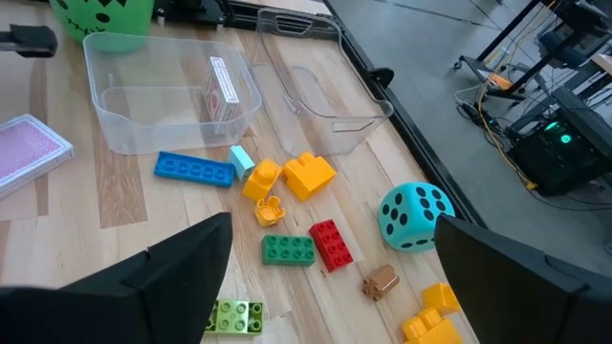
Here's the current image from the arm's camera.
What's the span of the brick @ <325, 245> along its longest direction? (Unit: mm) 65 mm
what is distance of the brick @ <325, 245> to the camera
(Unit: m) 0.411 m
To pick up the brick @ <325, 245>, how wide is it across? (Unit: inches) 1.4 in
